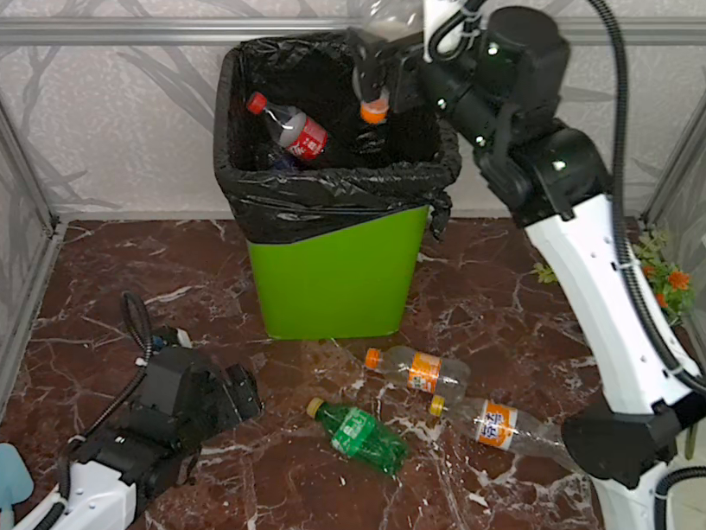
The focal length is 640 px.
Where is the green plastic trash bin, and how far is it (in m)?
(353, 281), 0.957 m
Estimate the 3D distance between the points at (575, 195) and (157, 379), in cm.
43.0
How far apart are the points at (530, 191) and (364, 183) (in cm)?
26.0
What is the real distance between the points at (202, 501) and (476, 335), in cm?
51.1
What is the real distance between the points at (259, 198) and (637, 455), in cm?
47.8
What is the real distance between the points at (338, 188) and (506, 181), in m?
0.26
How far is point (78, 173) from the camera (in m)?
1.21
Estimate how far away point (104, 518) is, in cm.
54.7
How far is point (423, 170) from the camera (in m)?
0.76
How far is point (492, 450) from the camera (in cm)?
92.1
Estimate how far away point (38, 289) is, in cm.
116.5
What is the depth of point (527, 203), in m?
0.54
